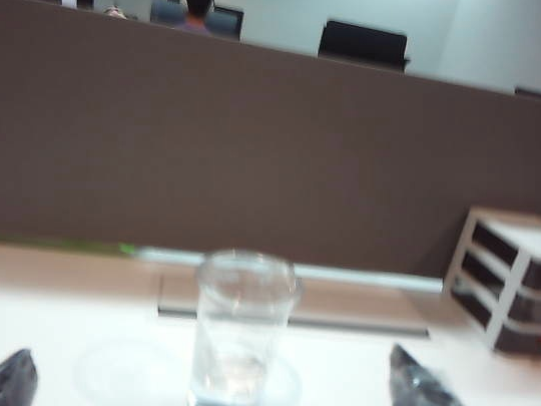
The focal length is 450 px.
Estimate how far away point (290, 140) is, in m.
0.643
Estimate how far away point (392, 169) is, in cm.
67.7
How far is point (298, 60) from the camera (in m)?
0.607
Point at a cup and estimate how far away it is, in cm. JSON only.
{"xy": [240, 337], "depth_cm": 37.6}
